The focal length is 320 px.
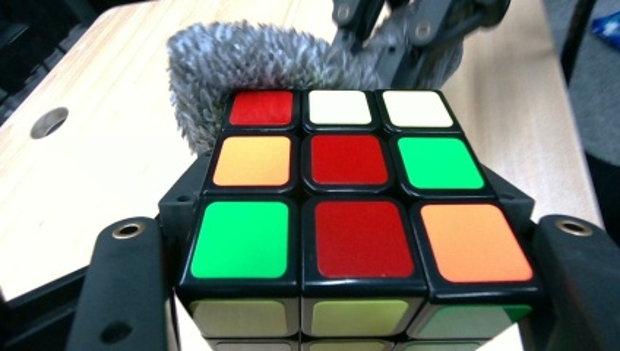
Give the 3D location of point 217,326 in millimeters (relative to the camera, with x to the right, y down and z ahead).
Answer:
(-20, 33, 68)

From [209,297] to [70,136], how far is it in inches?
15.21

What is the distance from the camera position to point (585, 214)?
17.8 centimetres

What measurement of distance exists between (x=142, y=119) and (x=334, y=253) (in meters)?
0.334

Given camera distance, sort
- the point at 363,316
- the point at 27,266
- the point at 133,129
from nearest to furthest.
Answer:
1. the point at 363,316
2. the point at 27,266
3. the point at 133,129

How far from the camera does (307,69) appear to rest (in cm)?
9.4

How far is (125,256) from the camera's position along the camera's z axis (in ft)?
0.212

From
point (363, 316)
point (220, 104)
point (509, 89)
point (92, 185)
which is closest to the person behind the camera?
point (363, 316)

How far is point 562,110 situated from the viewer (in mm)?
216

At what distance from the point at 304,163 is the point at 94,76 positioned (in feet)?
1.479

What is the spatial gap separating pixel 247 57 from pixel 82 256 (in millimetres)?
254

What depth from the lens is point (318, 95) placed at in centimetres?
9.5

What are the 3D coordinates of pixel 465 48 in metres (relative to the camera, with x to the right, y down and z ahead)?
(0.135, -0.108, 0.271)

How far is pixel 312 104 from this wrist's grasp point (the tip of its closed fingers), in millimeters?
35

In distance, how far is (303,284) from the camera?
0.057 m

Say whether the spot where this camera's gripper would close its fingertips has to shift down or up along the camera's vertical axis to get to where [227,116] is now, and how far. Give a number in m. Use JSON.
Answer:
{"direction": "up", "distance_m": 0.023}

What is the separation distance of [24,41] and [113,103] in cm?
172.1

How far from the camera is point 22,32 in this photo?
58.70 inches

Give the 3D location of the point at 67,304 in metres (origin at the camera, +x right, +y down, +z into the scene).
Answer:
(-0.052, 0.028, 0.068)

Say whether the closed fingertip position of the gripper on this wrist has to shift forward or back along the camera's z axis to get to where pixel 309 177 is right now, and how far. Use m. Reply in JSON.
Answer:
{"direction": "back", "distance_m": 0.038}

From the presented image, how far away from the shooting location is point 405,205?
0.073 meters

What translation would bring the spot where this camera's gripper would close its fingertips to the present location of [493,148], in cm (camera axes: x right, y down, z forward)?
(11.5, -2.5, 10.1)

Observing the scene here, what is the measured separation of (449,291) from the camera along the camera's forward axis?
0.057m

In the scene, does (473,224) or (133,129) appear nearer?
(473,224)

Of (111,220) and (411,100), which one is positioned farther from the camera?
(111,220)

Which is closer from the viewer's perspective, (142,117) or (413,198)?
(413,198)

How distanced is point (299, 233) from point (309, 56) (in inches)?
2.17
